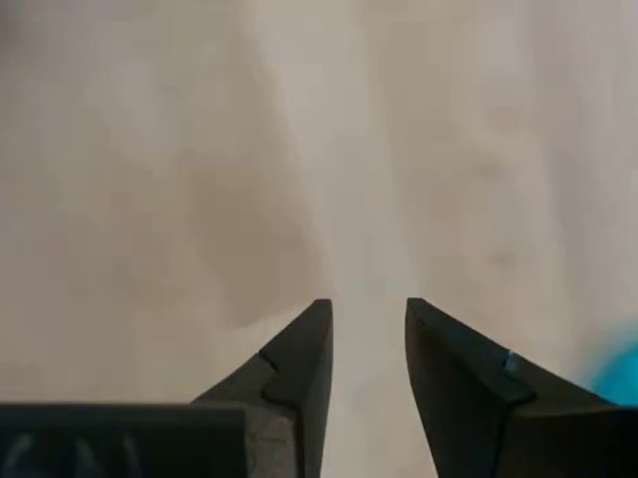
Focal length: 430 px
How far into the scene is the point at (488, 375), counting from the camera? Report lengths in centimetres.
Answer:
Approx. 6.5 centimetres.
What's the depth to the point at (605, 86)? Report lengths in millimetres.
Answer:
Approx. 246 millimetres.
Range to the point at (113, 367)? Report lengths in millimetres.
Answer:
Approx. 180 millimetres.
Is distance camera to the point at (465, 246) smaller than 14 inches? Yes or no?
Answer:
Yes.
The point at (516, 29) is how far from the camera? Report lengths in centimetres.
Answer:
Approx. 22.2 centimetres.
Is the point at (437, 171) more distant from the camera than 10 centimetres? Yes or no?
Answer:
Yes.
